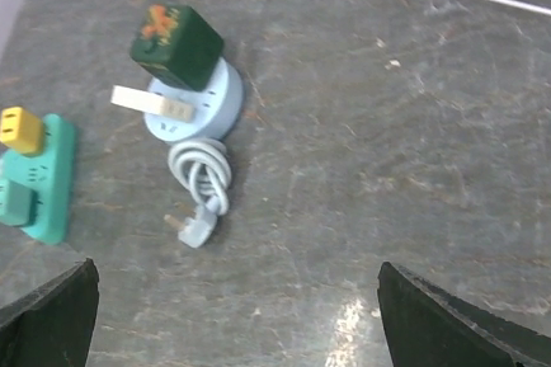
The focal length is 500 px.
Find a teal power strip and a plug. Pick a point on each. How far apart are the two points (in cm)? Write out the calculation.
Teal power strip: pixel (45, 173), depth ≈ 55.0 cm
Plug: pixel (197, 229), depth ≈ 42.8 cm
Gap in the image plane ≈ 19.0 cm
Depth gap = 55.0 - 42.8 = 12.2 cm
Total distance = sqrt(gap in the image plane^2 + depth gap^2) = sqrt(19.0^2 + 12.2^2) = 22.6 cm
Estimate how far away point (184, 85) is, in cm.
45.6
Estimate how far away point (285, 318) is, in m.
0.39
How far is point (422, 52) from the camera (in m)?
0.40
